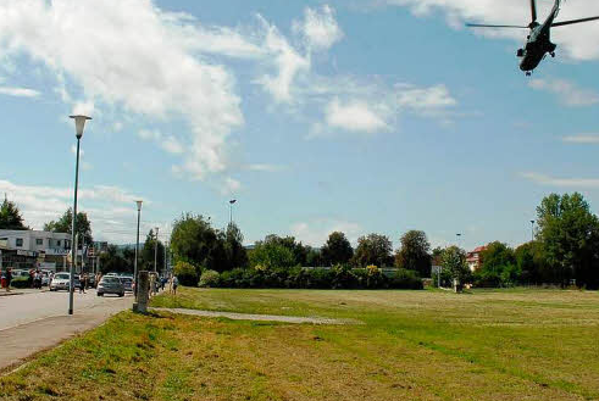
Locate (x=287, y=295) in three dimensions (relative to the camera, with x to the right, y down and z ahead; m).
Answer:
(-0.96, 8.17, 67.52)

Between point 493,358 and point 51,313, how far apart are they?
18787 mm

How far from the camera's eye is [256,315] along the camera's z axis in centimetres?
3602

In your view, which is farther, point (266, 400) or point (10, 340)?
point (10, 340)

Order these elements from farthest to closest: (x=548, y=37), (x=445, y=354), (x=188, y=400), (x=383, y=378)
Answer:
1. (x=548, y=37)
2. (x=445, y=354)
3. (x=383, y=378)
4. (x=188, y=400)

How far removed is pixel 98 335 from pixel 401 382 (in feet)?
25.1

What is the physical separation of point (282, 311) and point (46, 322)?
16.3 metres

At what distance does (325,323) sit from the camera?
3172 centimetres

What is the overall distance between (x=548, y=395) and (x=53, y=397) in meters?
9.05

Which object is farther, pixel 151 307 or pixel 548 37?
pixel 151 307

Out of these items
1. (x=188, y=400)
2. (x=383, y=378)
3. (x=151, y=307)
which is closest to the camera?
(x=188, y=400)

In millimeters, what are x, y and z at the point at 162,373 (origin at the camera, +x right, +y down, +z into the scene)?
(-2766, 3525, 16199)

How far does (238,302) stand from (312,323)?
17.8 metres

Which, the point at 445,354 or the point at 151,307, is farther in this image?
the point at 151,307

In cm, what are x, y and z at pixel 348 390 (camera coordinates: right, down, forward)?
(96, 365, 1508)

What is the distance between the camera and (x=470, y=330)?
29.6 metres

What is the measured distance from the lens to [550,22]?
92.2 ft

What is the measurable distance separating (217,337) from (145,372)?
8.80 metres

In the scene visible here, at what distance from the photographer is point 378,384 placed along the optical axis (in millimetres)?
15838

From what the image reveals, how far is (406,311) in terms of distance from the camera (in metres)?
44.6

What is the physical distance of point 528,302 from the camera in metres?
60.5

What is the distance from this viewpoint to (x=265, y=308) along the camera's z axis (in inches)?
1643

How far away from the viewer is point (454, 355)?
2093 cm
